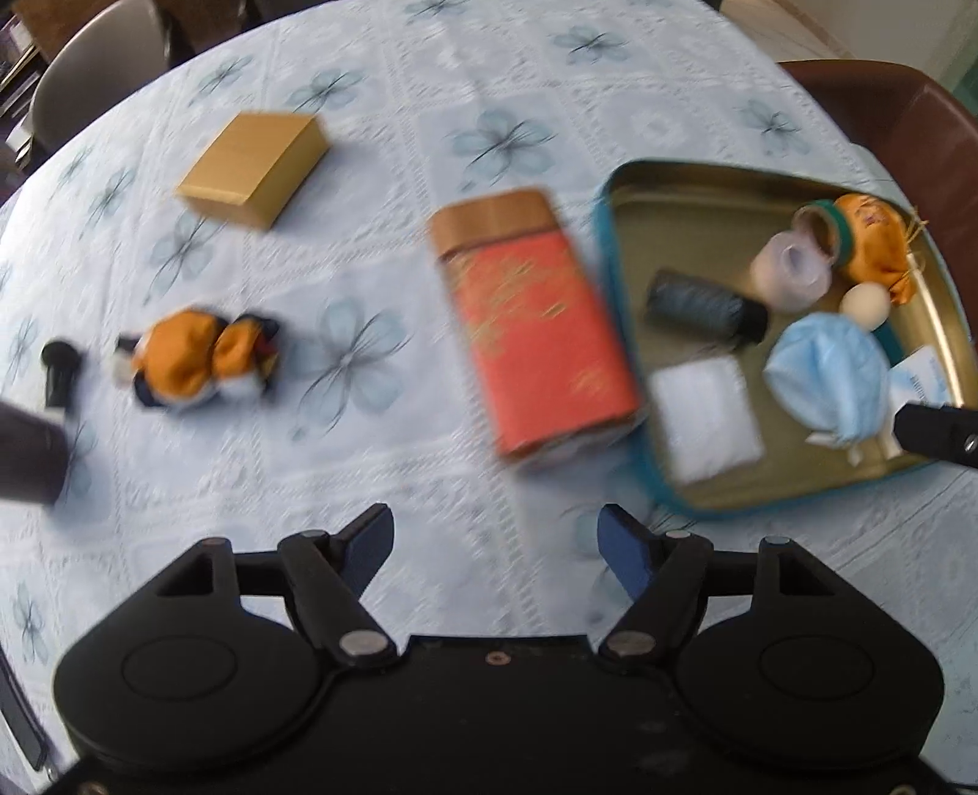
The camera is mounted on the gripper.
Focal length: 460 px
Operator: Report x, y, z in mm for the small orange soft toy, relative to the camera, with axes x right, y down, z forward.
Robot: (-166, -23, 215)
